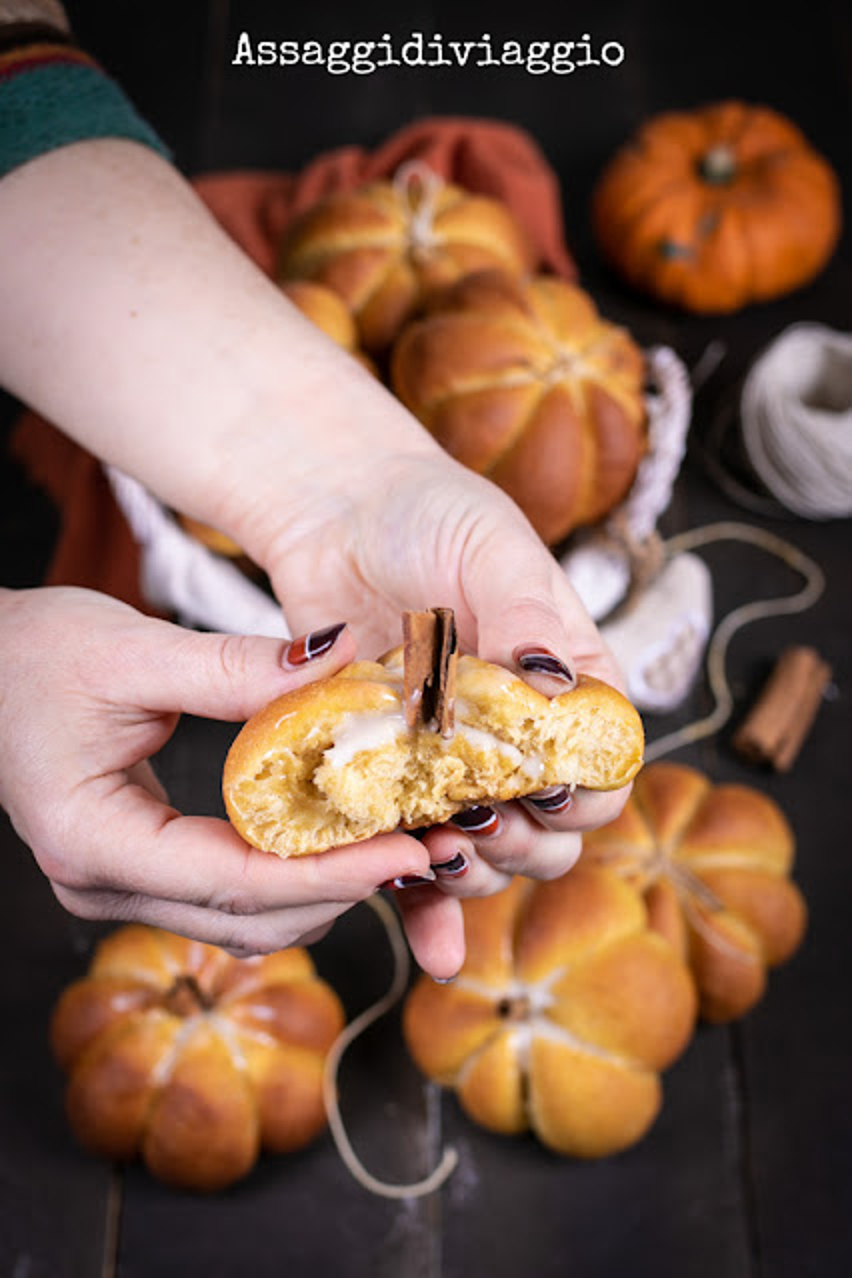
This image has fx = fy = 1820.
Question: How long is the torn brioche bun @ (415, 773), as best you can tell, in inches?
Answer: Around 3.8 in long.

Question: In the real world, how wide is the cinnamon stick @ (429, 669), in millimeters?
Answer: roughly 12 mm

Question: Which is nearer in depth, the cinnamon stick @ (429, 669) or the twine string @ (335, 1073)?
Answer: Looks like the cinnamon stick.

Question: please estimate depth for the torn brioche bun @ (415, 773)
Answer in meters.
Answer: Looks like 0.427 m.

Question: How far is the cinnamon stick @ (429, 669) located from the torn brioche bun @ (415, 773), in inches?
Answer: Approximately 1.2 in.

